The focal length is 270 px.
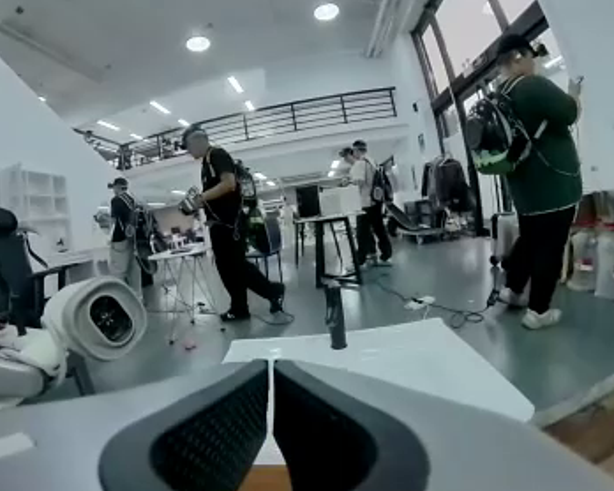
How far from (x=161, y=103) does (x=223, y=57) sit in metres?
2.091

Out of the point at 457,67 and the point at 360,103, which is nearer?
the point at 457,67

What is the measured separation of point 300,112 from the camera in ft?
19.580

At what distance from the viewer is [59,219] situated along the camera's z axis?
2.702 meters

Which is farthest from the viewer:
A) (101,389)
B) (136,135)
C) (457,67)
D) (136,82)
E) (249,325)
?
(136,135)

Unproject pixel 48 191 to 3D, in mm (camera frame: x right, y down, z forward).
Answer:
(-3364, -677, 2508)

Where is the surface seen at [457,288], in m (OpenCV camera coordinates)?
(1.298, 0.376, 2.170)

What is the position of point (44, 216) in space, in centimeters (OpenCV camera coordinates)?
(-329.9, -33.3, 243.4)

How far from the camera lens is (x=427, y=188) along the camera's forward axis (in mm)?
4674

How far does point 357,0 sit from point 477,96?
10.960 feet

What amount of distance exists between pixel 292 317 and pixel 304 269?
155.1 centimetres

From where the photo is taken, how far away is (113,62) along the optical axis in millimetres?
4822

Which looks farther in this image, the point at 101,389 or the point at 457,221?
the point at 457,221

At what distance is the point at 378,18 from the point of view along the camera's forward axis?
174.50 inches

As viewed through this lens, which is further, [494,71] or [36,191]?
[494,71]

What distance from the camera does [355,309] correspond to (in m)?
2.068

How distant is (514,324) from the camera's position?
4.717 feet

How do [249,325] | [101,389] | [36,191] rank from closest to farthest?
[101,389]
[249,325]
[36,191]

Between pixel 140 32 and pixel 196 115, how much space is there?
249.0cm

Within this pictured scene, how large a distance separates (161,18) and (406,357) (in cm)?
692.0

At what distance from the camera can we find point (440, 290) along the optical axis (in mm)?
2191

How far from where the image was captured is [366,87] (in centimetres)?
584.3

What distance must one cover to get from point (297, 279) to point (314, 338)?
2.391 meters
